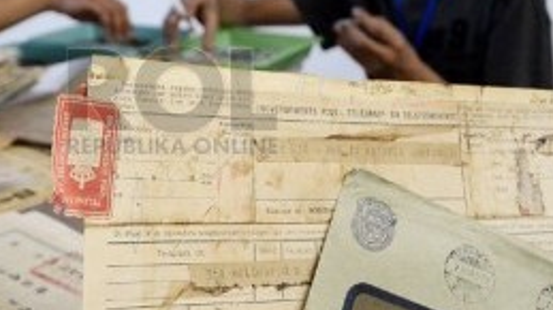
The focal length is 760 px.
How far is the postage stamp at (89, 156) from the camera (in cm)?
40.7
